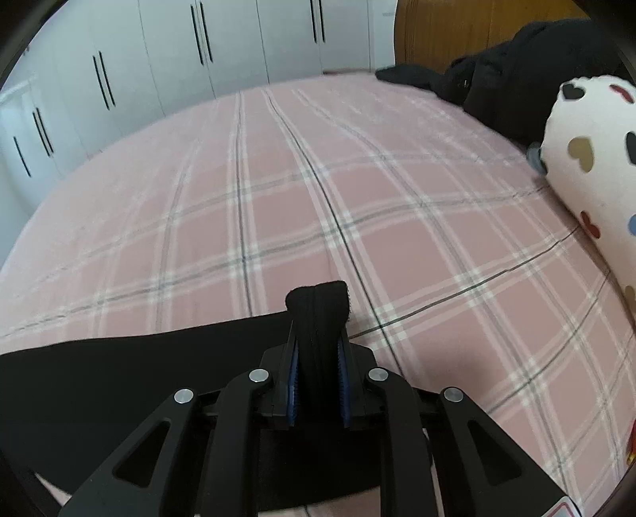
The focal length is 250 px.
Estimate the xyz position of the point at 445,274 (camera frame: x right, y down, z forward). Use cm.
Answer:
(8.5, 0.6, 15.0)

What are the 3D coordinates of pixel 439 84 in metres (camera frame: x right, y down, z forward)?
(0.307, -0.461, 0.444)

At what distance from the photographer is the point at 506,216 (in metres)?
0.183

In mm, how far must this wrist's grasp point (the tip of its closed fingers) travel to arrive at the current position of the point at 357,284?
41

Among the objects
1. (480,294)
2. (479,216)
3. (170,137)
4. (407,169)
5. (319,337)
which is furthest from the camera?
(170,137)

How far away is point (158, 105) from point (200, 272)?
174.9 cm

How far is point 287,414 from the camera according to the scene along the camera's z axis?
2.60 inches

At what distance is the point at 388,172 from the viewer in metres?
0.228

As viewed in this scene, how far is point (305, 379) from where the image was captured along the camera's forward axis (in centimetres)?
9.6

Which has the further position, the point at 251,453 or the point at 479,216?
the point at 479,216

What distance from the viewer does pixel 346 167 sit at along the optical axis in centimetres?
23.7

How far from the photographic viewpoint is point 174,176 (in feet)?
0.881

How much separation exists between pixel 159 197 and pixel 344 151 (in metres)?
0.226

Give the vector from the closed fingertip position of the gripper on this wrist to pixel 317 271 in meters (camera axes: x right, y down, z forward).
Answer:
(-0.002, -0.033, 0.030)

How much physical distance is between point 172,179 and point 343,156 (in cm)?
21.8

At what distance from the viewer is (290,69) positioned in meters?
1.238

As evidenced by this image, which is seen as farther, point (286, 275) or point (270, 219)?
point (270, 219)

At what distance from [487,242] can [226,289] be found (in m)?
0.199

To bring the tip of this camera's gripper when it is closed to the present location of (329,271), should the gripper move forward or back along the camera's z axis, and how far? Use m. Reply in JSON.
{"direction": "forward", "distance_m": 0.029}

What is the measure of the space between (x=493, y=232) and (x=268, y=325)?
0.193 m

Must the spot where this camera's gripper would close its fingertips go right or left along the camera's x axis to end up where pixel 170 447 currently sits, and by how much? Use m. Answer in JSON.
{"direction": "left", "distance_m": 0.041}

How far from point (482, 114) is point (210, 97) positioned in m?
1.586

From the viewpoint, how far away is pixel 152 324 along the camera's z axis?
14.1 centimetres

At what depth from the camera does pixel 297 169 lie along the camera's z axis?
0.786ft

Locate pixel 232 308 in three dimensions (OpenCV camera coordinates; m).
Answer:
(-0.054, 0.026, 0.146)

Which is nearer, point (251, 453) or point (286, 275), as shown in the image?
point (251, 453)

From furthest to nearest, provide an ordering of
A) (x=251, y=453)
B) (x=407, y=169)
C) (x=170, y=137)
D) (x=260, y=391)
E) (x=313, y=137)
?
(x=170, y=137) → (x=313, y=137) → (x=407, y=169) → (x=260, y=391) → (x=251, y=453)
